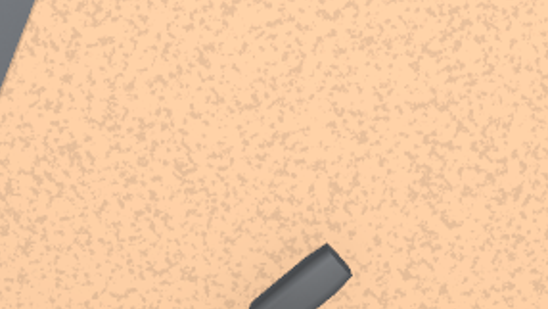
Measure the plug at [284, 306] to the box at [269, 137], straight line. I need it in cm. ~3.9 centimeters
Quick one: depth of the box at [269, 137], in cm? ~20.6 centimeters
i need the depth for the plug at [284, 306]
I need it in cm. ~20.2 centimeters
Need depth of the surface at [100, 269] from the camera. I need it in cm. ~21.1 centimeters
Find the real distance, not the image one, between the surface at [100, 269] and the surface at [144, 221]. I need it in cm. ~1.6 centimeters
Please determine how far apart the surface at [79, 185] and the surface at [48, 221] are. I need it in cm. ~1.2 centimeters
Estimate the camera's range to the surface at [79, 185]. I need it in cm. ~20.8 centimeters
